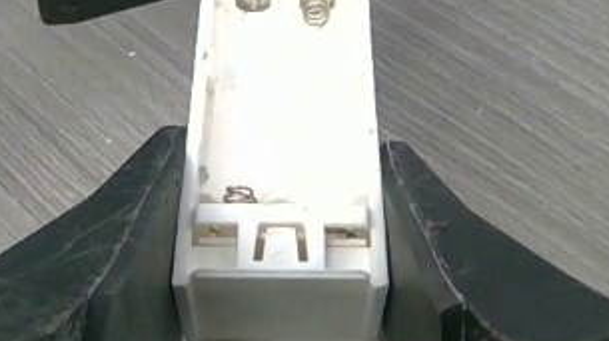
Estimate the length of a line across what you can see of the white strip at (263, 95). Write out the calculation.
True size ≈ 3.0 cm
Opposite edges: (192, 95), (374, 95)
Size in pixels = 374 - 192 = 182 px
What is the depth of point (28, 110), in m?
0.42
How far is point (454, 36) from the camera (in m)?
0.39
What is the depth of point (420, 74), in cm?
38.7
